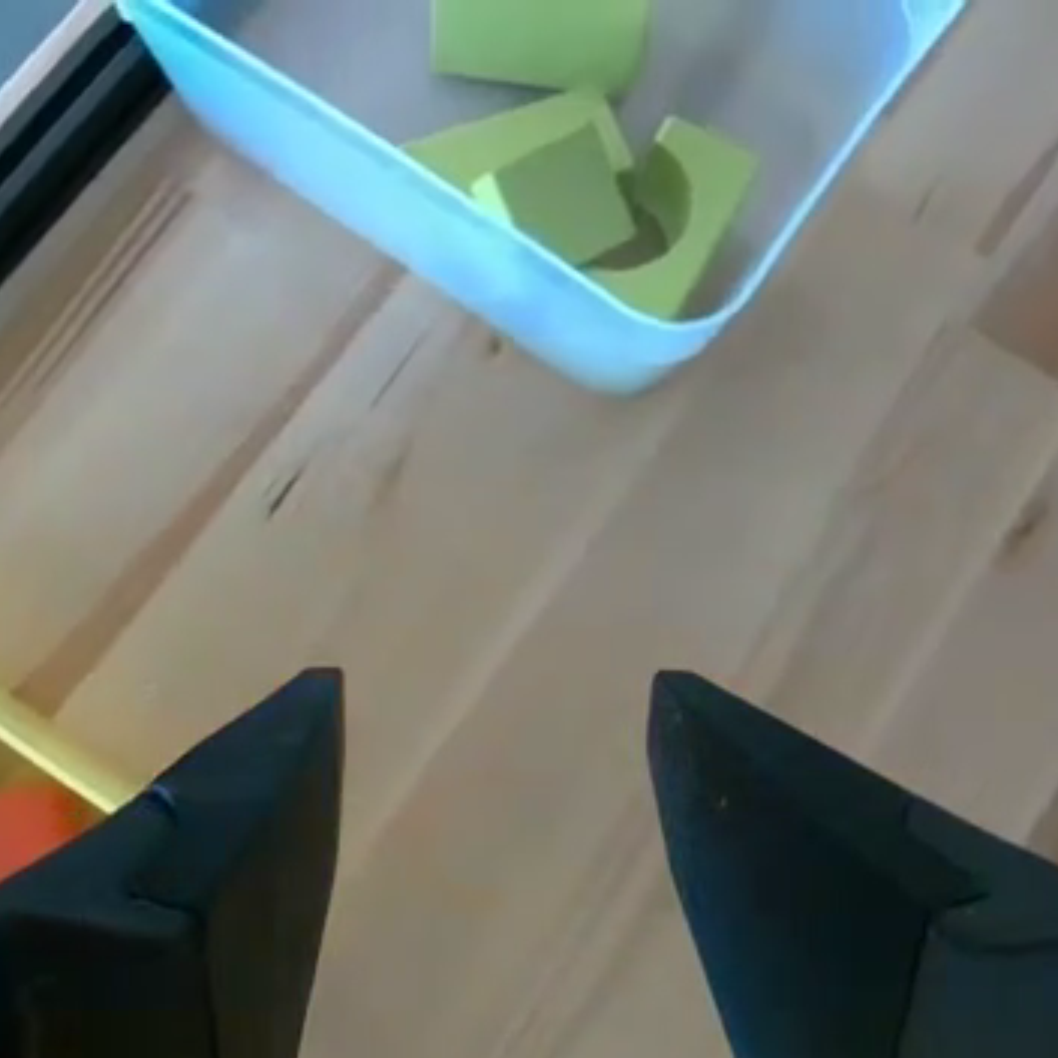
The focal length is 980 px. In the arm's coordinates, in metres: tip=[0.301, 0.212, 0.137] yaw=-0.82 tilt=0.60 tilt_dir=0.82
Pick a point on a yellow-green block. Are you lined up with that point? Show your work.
Yellow-green block: pixel (695, 175)
Where the gripper would land if lowered straight down: (492, 762)
Error right in the picture ~ 0.056 m
Error up in the picture ~ 0.151 m
Picture right, in the arm's axes = (cos(yaw), sin(yaw)) = (cos(-0.82), sin(-0.82)) = (0.682, -0.731)
Picture up, in the arm's axes = (-sin(yaw), cos(yaw)) = (0.731, 0.682)
Move = error right * picture right + error up * picture up = 0.056 * (0.682, -0.731) + 0.151 * (0.731, 0.682) = (0.149, 0.062) m
Target = tip + move = (0.301, 0.212) + (0.149, 0.062) = (0.450, 0.274) m
Distance to move = sqrt(0.149**2 + 0.062**2) = 0.161 m
Lined up (within 0.02 m)? 0.161 >= 0.02, so no
